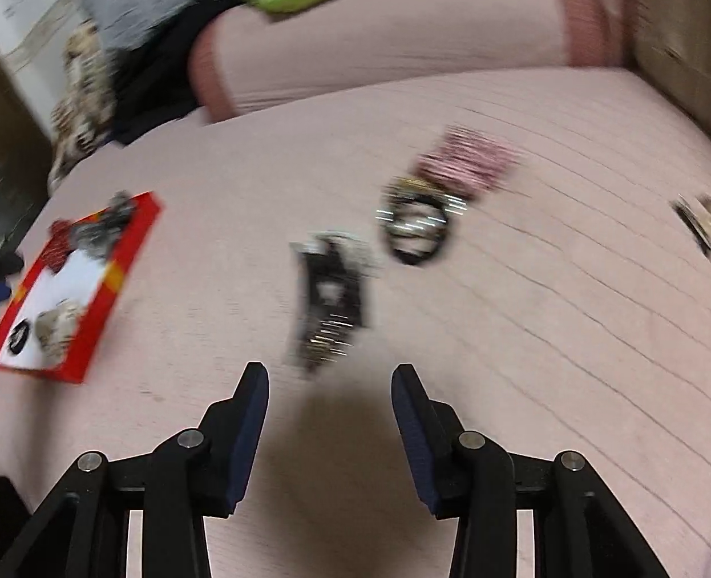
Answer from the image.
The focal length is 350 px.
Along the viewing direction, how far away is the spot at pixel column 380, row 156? 35.0 centimetres
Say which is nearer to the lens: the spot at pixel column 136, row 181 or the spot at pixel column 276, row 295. the spot at pixel column 276, row 295
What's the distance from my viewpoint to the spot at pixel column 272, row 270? 28.6 centimetres
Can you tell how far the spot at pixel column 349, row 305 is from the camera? 23.9 centimetres
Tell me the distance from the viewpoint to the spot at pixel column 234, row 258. 30.7 centimetres
